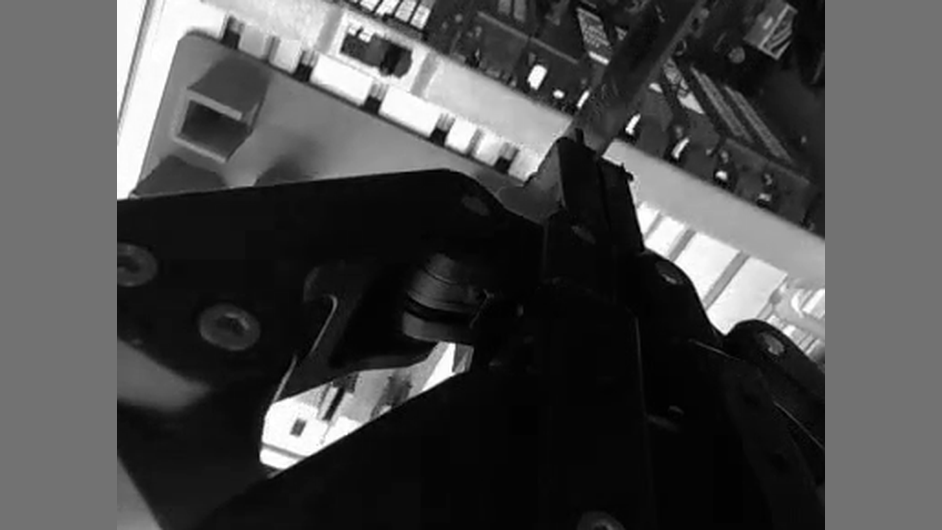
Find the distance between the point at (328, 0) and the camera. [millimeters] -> ~202 millimetres
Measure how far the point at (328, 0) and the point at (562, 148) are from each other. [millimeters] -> ~89 millimetres
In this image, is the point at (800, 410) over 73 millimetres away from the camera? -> yes
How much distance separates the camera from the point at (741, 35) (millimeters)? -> ~343 millimetres
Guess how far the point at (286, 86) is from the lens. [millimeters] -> ~389 millimetres
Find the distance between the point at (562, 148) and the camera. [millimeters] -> ~157 millimetres
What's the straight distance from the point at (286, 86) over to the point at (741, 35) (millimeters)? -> ~237 millimetres
